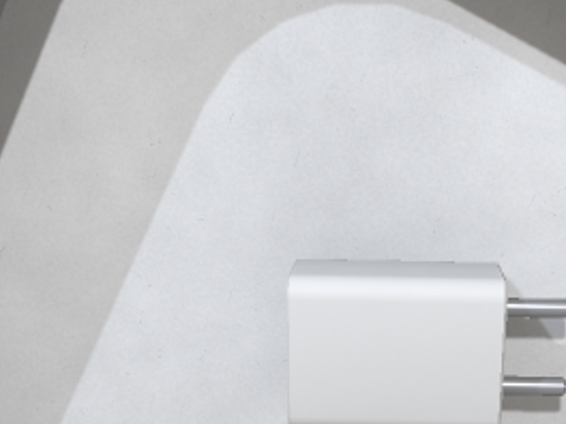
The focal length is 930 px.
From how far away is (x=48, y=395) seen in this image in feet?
0.776

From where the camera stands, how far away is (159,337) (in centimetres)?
23.0

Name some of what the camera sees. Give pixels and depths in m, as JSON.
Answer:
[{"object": "charger", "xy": [404, 345], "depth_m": 0.198}, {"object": "tray", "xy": [414, 93], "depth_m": 0.213}]

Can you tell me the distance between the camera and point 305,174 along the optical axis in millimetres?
219

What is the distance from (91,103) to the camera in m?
0.223

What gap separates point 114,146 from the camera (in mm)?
224
